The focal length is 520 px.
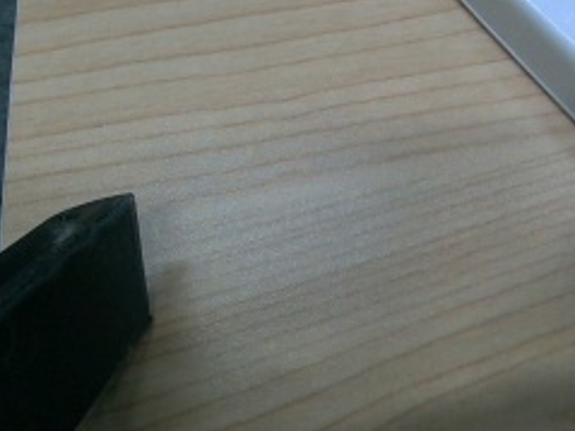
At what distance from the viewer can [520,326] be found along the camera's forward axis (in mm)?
96

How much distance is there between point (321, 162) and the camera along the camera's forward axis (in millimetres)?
114

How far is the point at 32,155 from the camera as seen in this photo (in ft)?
0.400

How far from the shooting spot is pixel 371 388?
0.095 metres

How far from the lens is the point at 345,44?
126 millimetres

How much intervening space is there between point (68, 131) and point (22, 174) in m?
0.013

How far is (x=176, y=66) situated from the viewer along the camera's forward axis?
12.8cm

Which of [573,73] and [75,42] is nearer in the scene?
[573,73]

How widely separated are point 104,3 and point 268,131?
0.058 meters

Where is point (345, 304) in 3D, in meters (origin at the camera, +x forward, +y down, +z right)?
(0.102, 0.017, 0.012)

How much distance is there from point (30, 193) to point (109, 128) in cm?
2.1

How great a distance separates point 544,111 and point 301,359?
0.077 m

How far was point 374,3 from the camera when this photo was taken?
5.10 inches

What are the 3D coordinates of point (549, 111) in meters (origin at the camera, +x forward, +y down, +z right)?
(0.113, -0.024, 0.060)

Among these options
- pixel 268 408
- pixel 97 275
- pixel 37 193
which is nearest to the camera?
pixel 97 275

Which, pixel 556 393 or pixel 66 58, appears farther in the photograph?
pixel 66 58

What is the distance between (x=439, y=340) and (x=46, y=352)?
2.57 inches

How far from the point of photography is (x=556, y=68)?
0.362ft

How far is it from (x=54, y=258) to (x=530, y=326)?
0.267ft

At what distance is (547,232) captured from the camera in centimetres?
10.2

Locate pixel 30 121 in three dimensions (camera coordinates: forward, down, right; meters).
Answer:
(0.125, -0.021, -0.058)

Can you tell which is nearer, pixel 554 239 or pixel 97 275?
pixel 97 275

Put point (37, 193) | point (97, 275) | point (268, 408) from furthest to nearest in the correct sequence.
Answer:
point (37, 193), point (268, 408), point (97, 275)
